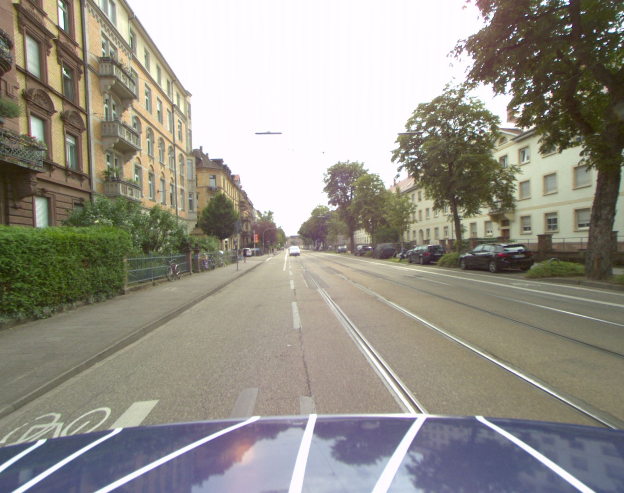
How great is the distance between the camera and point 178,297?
11.1m

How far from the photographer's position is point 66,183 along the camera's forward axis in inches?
672

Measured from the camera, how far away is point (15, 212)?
1373 centimetres

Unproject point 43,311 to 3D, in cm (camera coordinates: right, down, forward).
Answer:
(-601, 145, 729)

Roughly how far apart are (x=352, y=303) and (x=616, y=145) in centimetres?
939

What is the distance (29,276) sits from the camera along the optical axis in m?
6.88

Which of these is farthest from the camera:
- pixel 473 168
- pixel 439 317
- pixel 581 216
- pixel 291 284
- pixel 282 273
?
pixel 581 216

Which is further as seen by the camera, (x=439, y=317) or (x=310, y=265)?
(x=310, y=265)

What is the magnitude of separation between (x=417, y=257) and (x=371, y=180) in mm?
18005

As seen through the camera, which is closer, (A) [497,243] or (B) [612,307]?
(B) [612,307]

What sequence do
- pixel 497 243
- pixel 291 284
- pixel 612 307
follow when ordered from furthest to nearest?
pixel 497 243
pixel 291 284
pixel 612 307

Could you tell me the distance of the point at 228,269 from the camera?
2361 cm

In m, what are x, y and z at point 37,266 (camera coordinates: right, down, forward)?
(-5.97, 0.45, 7.09)

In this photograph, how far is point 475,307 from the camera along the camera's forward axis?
7.94m

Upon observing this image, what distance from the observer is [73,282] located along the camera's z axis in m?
8.22

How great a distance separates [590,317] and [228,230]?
129 ft

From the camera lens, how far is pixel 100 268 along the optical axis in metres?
9.46

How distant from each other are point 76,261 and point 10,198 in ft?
28.0

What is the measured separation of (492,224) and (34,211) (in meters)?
35.9

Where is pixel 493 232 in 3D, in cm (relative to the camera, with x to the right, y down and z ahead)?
(1830, -142, 3260)

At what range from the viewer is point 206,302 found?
1071cm

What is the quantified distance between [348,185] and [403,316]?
43.2m

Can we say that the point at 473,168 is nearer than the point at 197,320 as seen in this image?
No
